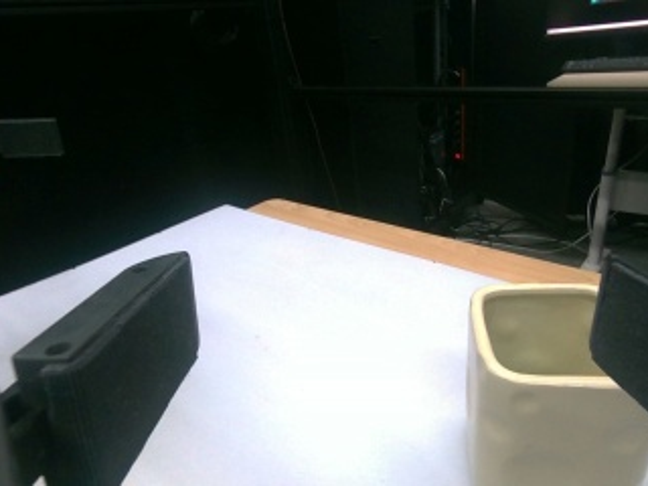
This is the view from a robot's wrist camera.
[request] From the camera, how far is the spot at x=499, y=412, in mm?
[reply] 196 millimeters
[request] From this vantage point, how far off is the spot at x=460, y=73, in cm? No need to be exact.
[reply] 210 centimeters
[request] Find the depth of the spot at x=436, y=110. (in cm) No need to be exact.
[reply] 218 centimeters
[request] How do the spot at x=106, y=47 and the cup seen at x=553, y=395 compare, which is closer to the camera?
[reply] the cup seen at x=553, y=395
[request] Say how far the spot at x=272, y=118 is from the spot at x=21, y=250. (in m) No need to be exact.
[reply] 0.86 meters
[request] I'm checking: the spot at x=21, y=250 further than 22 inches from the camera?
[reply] yes
